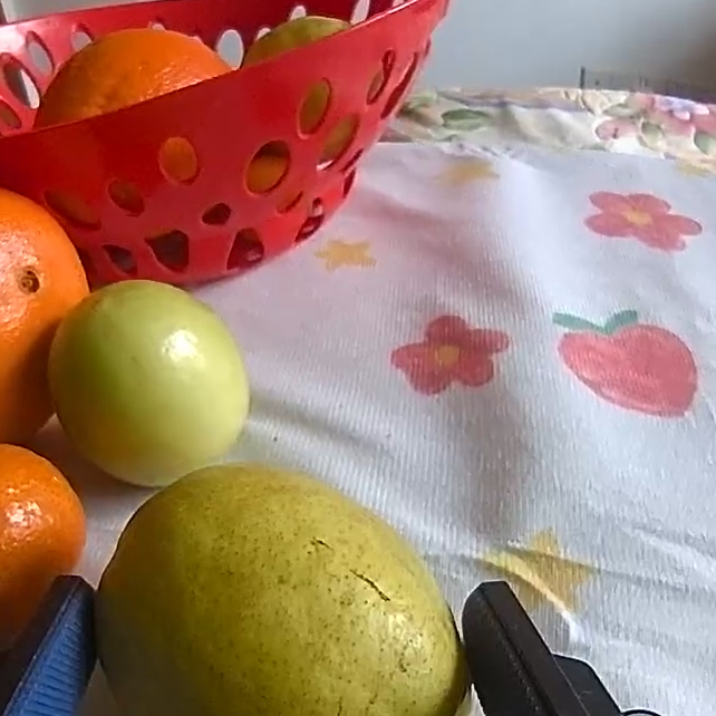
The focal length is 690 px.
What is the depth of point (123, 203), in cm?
20.0
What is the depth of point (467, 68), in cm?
174.3
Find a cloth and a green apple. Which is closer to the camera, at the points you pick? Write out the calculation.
Cloth: pixel (598, 375), depth ~ 19.5 cm
Green apple: pixel (145, 370), depth ~ 15.4 cm
Depths: 15.4 < 19.5
Answer: green apple
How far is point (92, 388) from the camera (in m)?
0.15
